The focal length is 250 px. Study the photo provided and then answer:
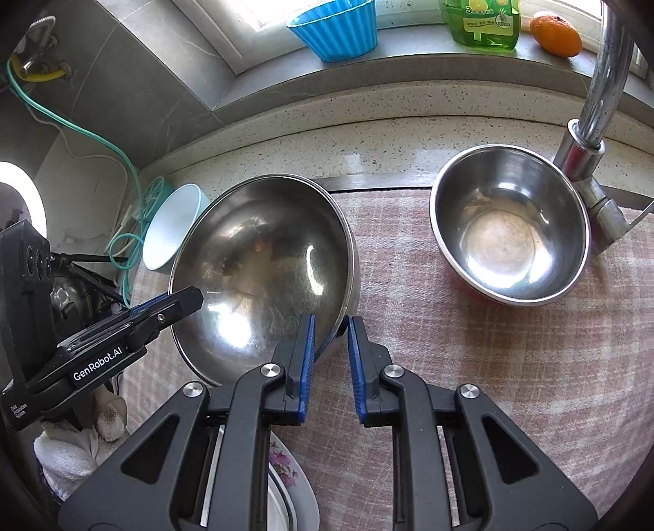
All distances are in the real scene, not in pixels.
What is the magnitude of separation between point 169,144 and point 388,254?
1.595ft

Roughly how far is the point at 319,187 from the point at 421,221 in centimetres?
9.7

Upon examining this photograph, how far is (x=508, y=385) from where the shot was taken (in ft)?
0.413

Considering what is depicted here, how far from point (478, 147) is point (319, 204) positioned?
11.5 centimetres

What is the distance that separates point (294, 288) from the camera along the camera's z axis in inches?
6.50

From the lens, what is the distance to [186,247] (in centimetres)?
17.9

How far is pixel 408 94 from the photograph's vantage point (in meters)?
0.241

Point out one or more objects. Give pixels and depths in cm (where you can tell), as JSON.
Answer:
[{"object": "pale blue bowl", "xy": [172, 233], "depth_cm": 27.4}, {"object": "large steel bowl", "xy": [266, 270], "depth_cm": 17.9}, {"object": "chrome tap", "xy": [593, 102]}]

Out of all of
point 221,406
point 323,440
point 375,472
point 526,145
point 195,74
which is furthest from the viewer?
point 195,74

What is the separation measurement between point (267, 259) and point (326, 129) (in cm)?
23.3

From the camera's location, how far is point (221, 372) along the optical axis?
14.2 cm

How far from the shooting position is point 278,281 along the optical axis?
0.565 ft

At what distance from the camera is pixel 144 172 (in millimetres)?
491

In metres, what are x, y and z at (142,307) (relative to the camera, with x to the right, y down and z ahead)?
(-0.132, 0.035, 0.141)

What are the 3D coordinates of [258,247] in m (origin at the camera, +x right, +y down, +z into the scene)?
(-0.052, -0.008, 0.184)

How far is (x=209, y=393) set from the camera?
0.069 metres

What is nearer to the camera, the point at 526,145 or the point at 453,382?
the point at 453,382

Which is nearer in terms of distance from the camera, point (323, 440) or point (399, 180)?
point (323, 440)
